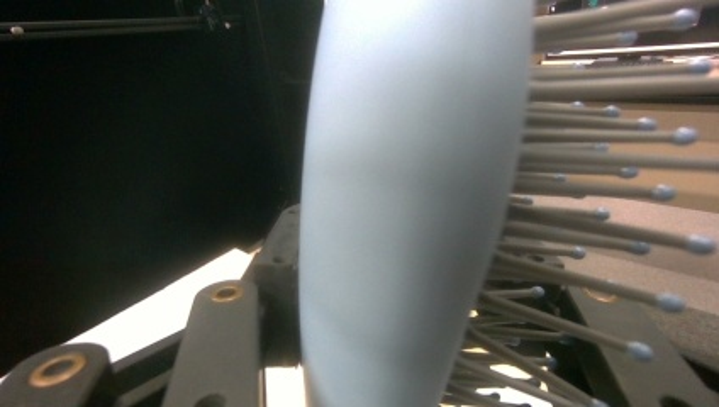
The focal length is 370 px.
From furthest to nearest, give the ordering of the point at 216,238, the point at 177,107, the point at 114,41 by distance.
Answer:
the point at 216,238, the point at 177,107, the point at 114,41

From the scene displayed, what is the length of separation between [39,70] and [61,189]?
1.033ft

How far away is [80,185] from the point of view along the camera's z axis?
1.060 m

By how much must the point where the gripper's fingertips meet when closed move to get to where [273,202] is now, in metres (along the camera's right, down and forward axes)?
(-0.384, -0.009, 1.515)

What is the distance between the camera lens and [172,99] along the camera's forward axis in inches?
47.50

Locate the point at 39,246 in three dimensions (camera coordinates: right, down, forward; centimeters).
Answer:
(-88.8, 12.1, 101.7)

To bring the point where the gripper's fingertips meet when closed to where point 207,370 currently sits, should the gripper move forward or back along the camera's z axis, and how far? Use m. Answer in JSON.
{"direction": "back", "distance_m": 0.056}

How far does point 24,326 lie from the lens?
102.8 cm

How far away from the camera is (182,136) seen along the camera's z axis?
1257 mm

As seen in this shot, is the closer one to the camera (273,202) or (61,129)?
(61,129)

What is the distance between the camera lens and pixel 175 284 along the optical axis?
0.533 metres

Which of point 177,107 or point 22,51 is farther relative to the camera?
point 177,107

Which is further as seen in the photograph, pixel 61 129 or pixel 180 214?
pixel 180 214

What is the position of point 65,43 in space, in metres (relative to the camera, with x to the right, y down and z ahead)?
(-0.785, -0.428, 0.978)

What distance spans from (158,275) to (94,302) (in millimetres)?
198

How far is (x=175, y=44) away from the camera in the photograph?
1181 millimetres

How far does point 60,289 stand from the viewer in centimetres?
107.2

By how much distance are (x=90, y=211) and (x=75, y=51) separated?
44.8 cm

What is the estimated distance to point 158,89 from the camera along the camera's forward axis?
1168mm

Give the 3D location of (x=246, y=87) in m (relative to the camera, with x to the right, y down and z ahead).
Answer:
(-0.425, -0.439, 1.393)

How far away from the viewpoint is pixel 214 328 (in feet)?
0.215

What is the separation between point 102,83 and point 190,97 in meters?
0.259

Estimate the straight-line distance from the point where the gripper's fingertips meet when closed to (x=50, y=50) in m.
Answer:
1.243

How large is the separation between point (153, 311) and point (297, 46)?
1.142m

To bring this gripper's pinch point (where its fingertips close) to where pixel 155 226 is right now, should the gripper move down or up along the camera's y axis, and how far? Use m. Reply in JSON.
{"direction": "down", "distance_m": 0.072}

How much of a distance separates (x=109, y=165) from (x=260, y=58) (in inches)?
24.56

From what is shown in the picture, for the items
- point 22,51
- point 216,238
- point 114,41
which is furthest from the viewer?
point 216,238
